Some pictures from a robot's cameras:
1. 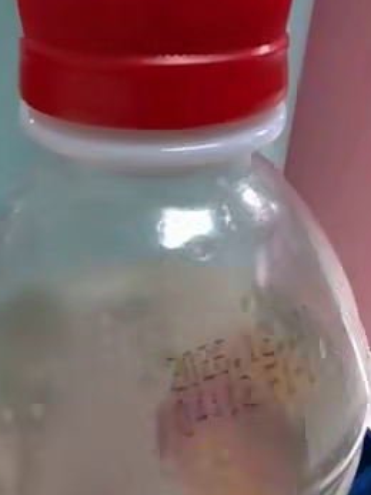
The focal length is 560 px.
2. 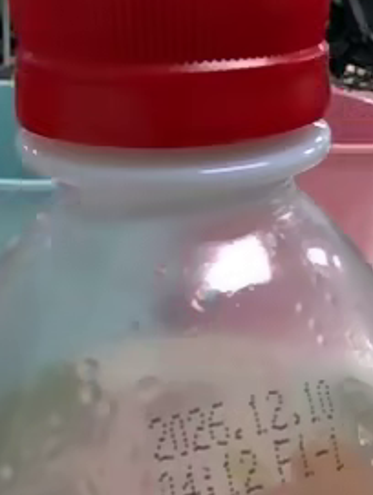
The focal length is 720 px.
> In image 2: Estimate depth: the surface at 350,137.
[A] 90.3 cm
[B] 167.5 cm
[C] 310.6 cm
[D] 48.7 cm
[D]
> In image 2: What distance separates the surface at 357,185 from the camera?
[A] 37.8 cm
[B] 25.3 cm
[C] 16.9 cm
[A]
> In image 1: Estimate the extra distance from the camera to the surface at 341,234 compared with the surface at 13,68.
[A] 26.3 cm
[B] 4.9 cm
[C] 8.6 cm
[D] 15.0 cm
[D]
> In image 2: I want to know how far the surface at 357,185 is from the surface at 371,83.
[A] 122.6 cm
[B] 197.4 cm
[B]
